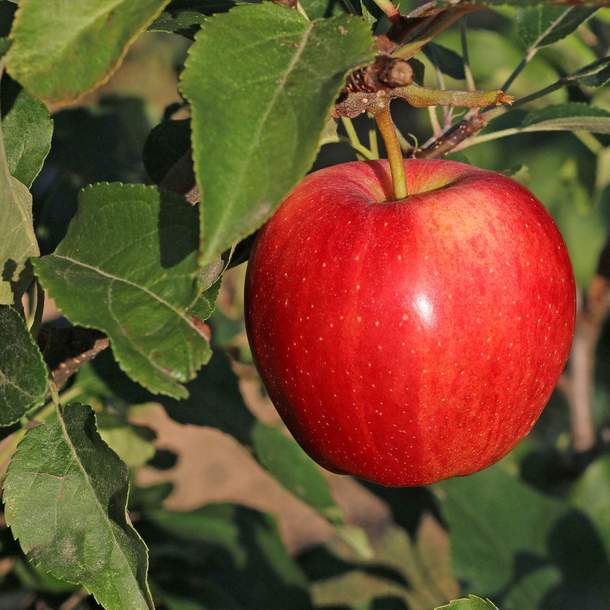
how far is the apple stem at (390, 146) from the green leaf at (133, 280) in real life
Report lengths in millimeters.
Answer:
78 mm.
how far is the small bud on branch at (379, 75) from the thin green stem at (450, 97) in real life
Report lengths in millimeters.
Answer:
22 mm.
how far is the red apple at (409, 318) from the spot at pixel (447, 228) in real life
Report lengths in millimeters.
Answer:
24 mm.
how far is the spot at pixel (131, 224) from the spot at pixel (153, 285) in real life
Report lengths in millimeters.
Answer:
18 mm.
